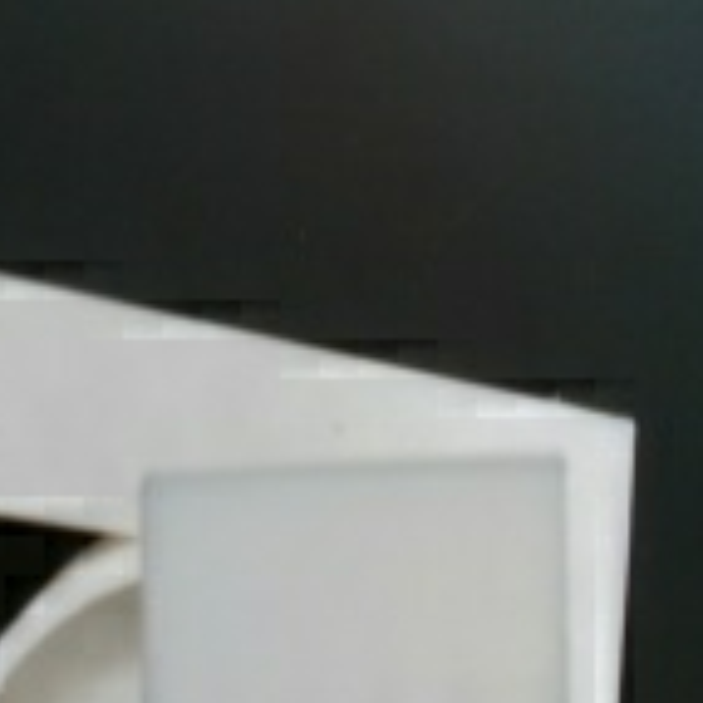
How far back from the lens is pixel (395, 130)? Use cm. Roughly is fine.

Pixel (395, 130) sits about 16 cm away.

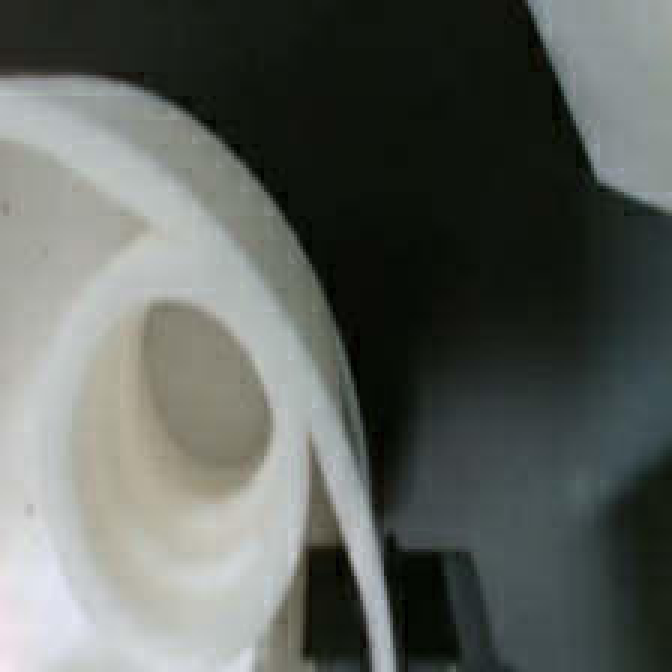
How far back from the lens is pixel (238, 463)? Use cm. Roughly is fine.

Pixel (238, 463) sits about 8 cm away.

